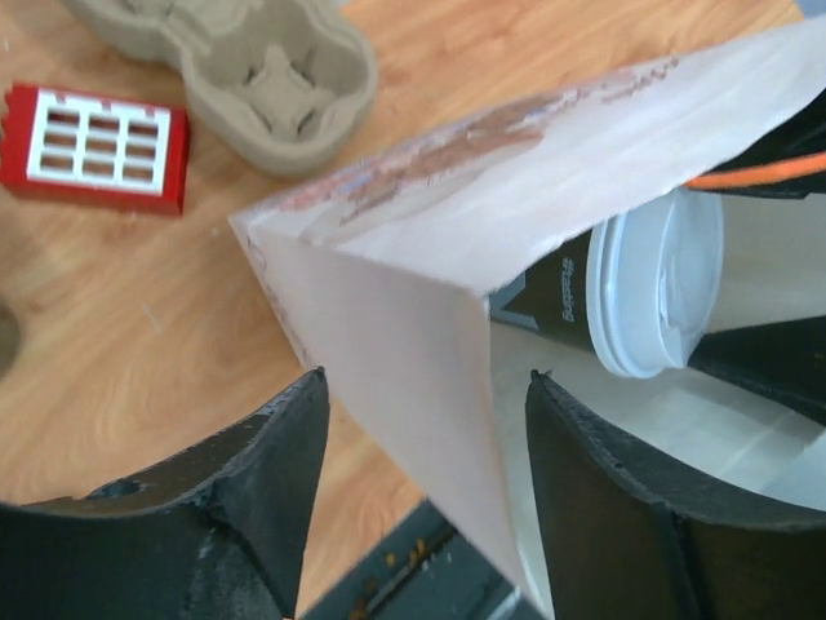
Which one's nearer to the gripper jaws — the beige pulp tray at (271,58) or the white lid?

the white lid

